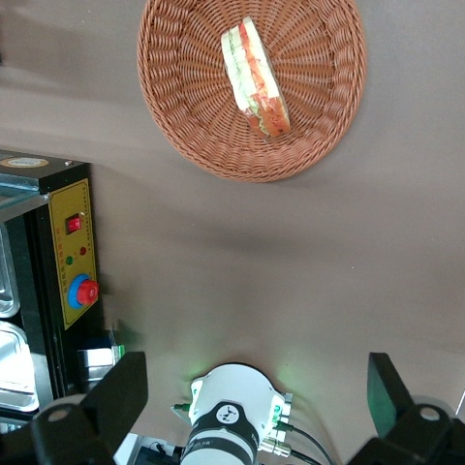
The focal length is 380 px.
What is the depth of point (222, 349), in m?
0.719
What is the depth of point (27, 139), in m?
0.600
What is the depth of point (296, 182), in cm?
58.1
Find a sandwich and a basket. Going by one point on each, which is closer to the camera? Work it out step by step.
Sandwich: pixel (254, 77), depth ≈ 42.7 cm
Basket: pixel (183, 137), depth ≈ 52.7 cm
Compare the depths: 42.7 < 52.7
Closer: sandwich
